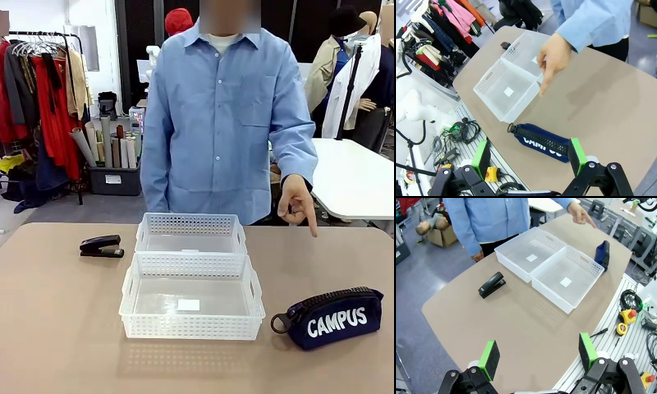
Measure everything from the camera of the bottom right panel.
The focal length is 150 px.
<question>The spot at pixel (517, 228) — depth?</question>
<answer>80.0 centimetres.</answer>
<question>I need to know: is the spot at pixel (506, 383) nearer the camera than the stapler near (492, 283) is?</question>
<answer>Yes.</answer>
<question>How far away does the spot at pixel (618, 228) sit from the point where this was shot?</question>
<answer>207.7 centimetres.</answer>
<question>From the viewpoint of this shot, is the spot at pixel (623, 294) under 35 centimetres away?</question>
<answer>No.</answer>
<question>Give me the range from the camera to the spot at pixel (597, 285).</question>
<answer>65.6 centimetres.</answer>
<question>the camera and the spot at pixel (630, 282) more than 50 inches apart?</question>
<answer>No.</answer>
